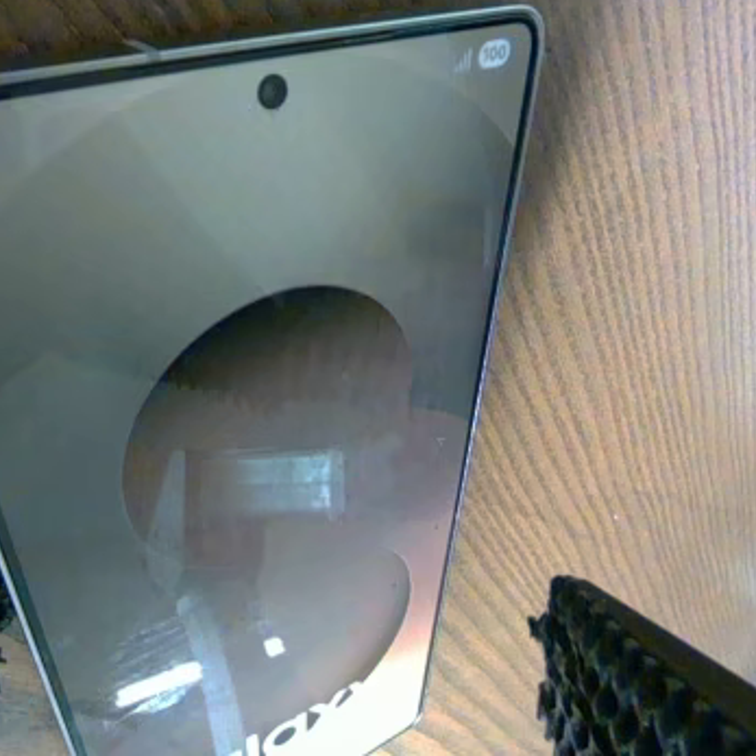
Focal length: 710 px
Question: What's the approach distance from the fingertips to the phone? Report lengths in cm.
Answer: About 0.6 cm

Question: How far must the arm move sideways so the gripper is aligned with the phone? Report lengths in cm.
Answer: 0.8 cm to the left

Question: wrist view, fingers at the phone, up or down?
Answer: Up

